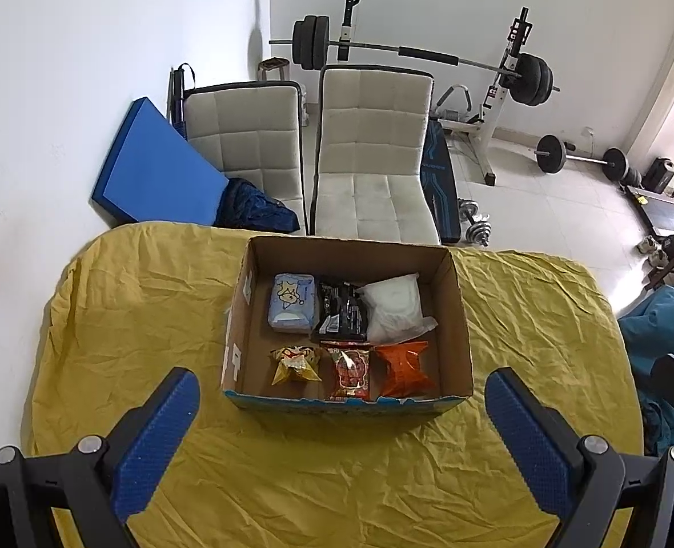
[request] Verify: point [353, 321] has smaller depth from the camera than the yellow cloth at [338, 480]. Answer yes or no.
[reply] no
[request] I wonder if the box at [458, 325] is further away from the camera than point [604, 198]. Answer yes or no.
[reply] no
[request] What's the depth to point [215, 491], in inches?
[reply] 16 in
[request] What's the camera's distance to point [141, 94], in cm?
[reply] 72 cm
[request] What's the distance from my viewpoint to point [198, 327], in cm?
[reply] 57 cm
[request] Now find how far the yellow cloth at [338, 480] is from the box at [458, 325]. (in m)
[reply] 0.30 m
